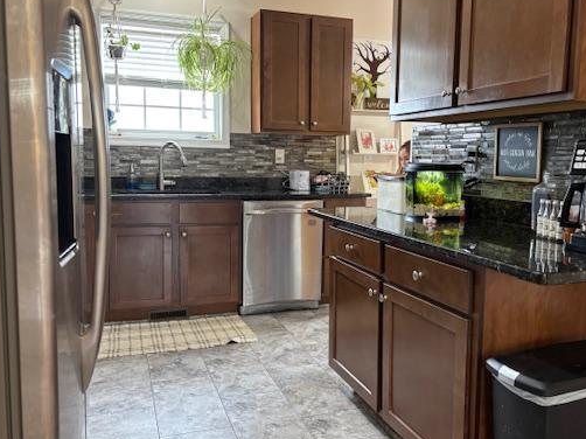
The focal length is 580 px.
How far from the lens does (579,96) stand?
68.0 inches

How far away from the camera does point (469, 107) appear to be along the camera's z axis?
2.23 m

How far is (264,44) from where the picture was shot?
14.6 ft

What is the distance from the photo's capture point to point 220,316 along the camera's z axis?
171 inches

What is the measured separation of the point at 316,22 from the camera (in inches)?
178

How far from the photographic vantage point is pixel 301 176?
4714 mm

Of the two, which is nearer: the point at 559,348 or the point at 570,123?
the point at 559,348

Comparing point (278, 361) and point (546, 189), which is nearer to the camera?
point (546, 189)

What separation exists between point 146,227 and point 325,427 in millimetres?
2129

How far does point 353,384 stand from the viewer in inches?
106

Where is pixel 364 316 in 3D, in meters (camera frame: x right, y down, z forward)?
(0.32, 0.43, 2.54)

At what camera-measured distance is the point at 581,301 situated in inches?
72.3

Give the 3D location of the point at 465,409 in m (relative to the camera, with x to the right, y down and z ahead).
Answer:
(0.55, 0.60, 1.81)

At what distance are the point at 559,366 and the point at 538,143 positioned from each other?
1.01m

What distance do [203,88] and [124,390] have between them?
2.49 metres

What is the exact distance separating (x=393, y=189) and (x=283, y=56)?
2044 millimetres

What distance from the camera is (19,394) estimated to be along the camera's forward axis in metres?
0.95

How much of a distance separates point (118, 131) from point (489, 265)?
11.8 feet

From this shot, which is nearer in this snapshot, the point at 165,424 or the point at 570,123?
the point at 570,123

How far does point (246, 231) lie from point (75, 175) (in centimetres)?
303

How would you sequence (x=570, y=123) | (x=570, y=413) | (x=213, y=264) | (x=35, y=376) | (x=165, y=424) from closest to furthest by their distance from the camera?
(x=35, y=376) → (x=570, y=413) → (x=570, y=123) → (x=165, y=424) → (x=213, y=264)

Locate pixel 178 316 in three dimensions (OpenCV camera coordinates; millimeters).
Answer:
(-843, 717, 4290)

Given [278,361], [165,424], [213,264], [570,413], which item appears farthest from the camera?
[213,264]
